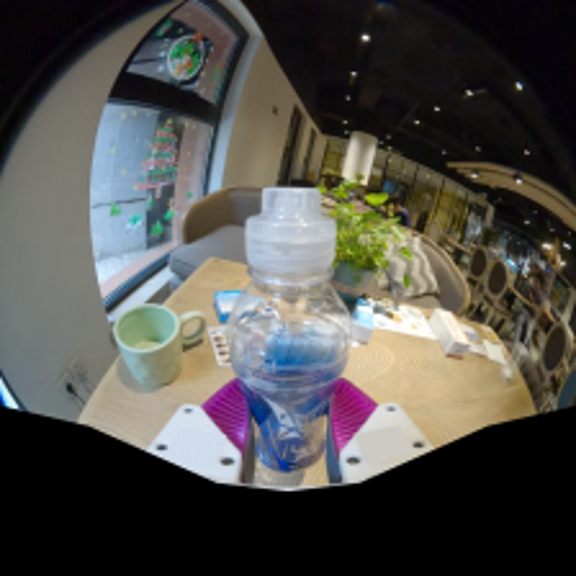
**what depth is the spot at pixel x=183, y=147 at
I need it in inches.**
I'd say 44.3 inches.

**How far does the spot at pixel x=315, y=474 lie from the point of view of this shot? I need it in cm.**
20.2 centimetres.

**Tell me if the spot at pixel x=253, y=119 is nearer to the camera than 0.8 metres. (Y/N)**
N.

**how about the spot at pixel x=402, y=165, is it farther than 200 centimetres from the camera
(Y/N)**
Y.

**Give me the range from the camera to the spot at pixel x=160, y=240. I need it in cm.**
I'd say 125.4 centimetres.

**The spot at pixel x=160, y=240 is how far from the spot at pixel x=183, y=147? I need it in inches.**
The distance is about 24.9 inches.

